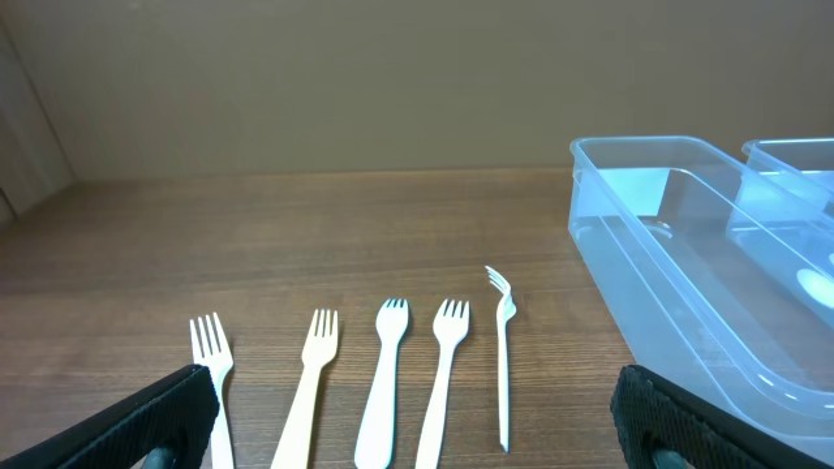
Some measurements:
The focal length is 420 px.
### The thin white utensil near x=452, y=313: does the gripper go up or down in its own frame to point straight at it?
down

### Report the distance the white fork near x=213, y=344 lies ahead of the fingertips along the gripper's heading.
about 195 millimeters

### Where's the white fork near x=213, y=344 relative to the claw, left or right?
left

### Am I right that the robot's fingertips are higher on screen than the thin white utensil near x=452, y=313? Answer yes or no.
no

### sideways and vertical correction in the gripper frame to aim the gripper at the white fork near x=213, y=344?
left: 165 millimeters, down: 156 millimeters

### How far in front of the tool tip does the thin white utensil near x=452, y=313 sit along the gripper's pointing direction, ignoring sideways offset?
about 223 millimeters

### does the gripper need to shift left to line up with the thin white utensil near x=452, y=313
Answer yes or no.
no

